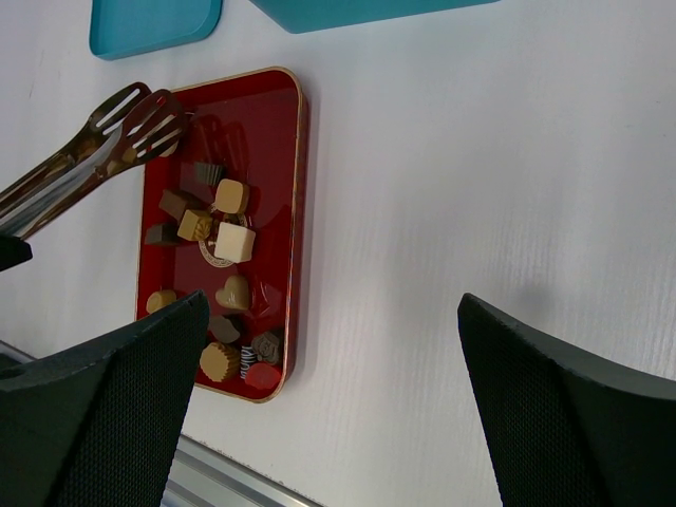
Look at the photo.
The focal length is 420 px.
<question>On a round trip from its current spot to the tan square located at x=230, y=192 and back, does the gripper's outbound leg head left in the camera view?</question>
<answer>Yes.</answer>
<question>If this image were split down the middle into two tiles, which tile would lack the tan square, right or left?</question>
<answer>Right.</answer>
